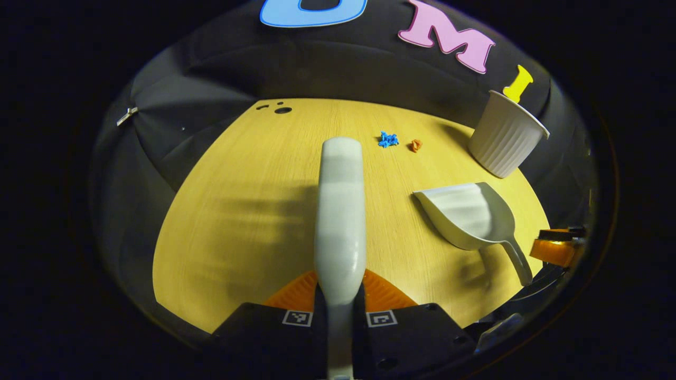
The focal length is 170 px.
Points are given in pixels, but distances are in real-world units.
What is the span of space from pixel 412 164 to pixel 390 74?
36.4 cm

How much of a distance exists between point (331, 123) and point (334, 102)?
0.576 ft

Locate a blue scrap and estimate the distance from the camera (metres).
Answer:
(388,139), 0.352 metres

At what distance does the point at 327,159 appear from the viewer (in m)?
0.135

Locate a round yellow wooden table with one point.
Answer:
(238, 211)

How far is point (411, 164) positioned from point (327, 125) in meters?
0.234

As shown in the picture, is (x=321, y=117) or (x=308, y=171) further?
(x=321, y=117)

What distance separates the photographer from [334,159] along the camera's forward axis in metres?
0.135

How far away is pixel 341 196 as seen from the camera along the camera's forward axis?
0.120 meters

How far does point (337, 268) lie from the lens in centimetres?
9.7

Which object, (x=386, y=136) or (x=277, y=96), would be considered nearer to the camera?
(x=386, y=136)

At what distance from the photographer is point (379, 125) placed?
418mm

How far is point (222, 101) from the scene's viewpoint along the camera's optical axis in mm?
408

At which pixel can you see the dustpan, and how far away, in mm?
(467, 214), 249 mm

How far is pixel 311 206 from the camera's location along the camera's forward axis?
0.796ft

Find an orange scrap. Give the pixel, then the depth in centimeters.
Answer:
(415, 145), 34.9 centimeters

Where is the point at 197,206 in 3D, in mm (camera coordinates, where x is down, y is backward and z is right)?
(26, -219, -245)

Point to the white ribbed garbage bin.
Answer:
[504, 139]

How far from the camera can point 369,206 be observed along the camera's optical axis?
0.826ft

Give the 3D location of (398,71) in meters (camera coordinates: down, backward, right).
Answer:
(-0.433, -0.371, 0.190)

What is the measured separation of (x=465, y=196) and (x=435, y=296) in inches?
9.04

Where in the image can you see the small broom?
(340, 211)
